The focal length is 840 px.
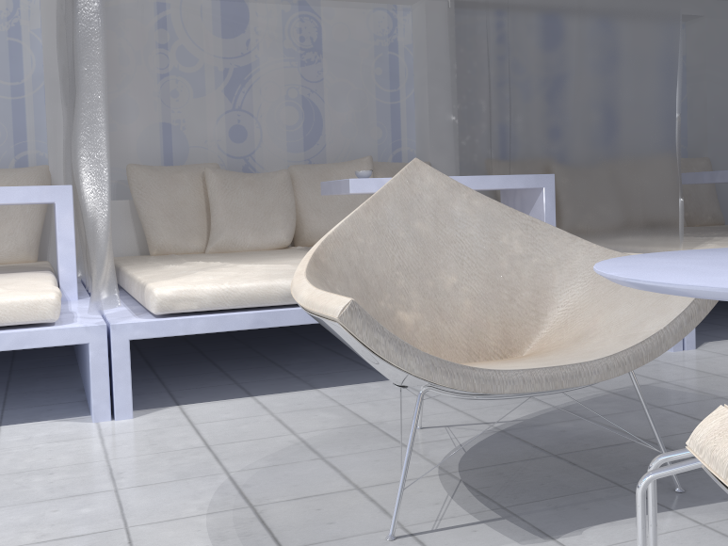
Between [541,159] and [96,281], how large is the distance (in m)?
2.49

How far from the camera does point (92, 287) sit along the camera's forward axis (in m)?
2.54

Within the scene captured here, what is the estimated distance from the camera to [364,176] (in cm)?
393

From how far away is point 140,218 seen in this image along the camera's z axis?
4.44 metres

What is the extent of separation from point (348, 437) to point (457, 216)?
2.21 feet

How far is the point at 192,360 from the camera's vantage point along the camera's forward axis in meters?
3.57

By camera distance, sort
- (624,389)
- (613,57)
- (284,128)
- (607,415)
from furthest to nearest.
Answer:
(284,128) → (613,57) → (624,389) → (607,415)

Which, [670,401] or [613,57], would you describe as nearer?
[670,401]

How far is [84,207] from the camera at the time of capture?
258 centimetres

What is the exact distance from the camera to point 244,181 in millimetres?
4609

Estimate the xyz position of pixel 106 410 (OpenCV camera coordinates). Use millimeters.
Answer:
(-787, 421, 2584)

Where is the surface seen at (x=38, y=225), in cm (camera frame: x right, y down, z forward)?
(-165, -24, 424)

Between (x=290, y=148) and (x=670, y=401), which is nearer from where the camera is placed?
(x=670, y=401)

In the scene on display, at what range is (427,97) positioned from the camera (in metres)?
5.12

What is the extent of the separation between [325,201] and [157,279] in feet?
6.40

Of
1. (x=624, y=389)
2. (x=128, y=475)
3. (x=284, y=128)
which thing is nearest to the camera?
(x=128, y=475)

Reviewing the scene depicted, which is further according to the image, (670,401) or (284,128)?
(284,128)

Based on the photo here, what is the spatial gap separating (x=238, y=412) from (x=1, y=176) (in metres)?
2.36

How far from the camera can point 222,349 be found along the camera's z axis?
12.5 ft

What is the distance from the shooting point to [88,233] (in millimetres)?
2571

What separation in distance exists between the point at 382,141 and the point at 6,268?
7.85 feet

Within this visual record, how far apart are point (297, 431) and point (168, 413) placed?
1.65ft

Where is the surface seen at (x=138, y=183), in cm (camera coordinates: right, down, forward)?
(-120, -48, 446)
